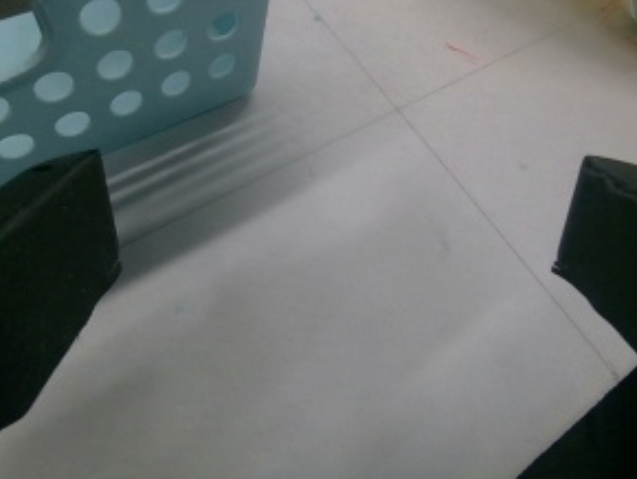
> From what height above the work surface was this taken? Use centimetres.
13.3 centimeters.
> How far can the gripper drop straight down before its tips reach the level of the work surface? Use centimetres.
3.9 centimeters.
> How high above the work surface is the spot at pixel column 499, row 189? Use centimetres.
0.0 centimeters.
